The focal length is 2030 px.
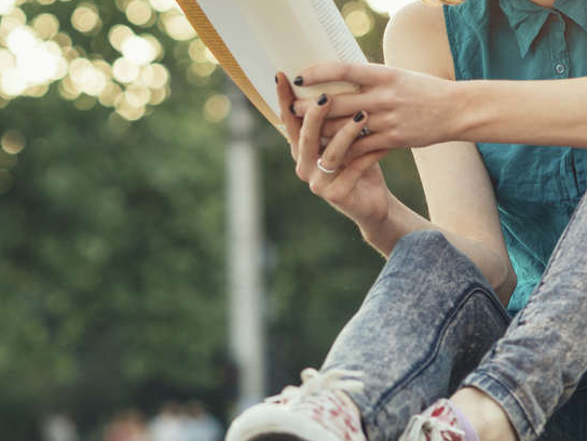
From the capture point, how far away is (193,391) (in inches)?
1746

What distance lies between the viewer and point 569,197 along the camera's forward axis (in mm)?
3091

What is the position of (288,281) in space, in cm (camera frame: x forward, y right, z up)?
(2960, -7, -89)

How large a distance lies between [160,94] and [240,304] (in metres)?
5.11

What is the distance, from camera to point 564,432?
3016mm

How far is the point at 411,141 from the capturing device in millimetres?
2696

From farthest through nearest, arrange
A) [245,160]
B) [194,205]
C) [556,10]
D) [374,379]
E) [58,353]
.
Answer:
1. [58,353]
2. [194,205]
3. [245,160]
4. [556,10]
5. [374,379]

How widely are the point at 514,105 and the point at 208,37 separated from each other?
1.37 feet

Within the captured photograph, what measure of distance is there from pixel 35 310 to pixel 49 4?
12840 mm

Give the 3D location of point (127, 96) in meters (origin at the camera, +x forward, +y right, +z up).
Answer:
(24.58, -2.01, 1.50)

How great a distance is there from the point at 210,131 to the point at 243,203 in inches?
288

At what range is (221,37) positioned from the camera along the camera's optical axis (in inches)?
107

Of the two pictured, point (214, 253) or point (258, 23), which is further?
point (214, 253)

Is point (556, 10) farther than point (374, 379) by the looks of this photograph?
Yes

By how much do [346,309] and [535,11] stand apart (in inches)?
1123

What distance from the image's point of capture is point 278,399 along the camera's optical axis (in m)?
2.45

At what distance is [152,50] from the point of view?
23399 mm

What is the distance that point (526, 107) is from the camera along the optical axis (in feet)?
8.79

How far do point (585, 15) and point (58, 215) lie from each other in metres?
21.9

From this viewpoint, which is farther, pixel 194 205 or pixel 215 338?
pixel 215 338

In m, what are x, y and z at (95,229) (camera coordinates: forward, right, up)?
(24.86, -2.43, -0.11)

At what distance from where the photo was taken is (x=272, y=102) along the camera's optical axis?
2847mm

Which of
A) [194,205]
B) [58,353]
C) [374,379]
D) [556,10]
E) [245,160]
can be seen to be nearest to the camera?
[374,379]
